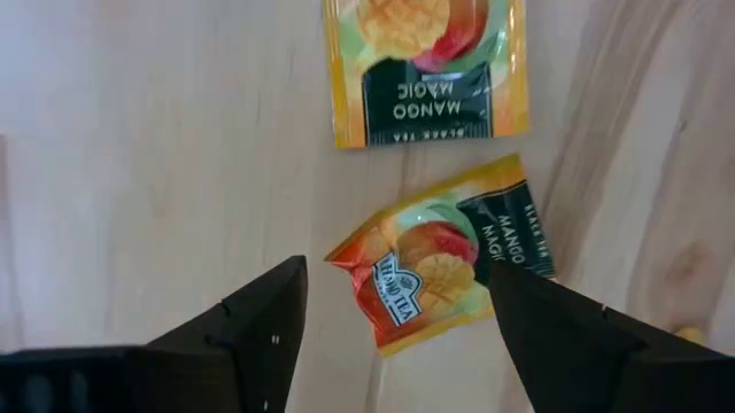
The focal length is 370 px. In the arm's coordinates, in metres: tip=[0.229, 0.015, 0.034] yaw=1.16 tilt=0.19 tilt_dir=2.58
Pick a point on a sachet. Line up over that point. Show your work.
Sachet: pixel (442, 266)
Spot straight below the gripper: (396, 249)
Offset right in the image ~ 0.018 m
Offset up in the image ~ -0.006 m
Image right, in the arm's axes = (cos(yaw), sin(yaw)) = (cos(1.16), sin(1.16)) = (0.399, 0.917)
Image up, in the arm's axes = (-sin(yaw), cos(yaw)) = (-0.917, 0.399)
Move = offset right * image right + offset up * image up = 0.018 * (0.399, 0.917) + (-0.006) * (-0.917, 0.399) = (0.013, 0.014) m
New position = tip + move = (0.229, 0.015) + (0.013, 0.014) = (0.242, 0.029) m
Length of the move = sqrt(0.013**2 + 0.014**2) = 0.019 m
Lined up to begin with (within 0.02 m)? 0.019 < 0.02, so yes
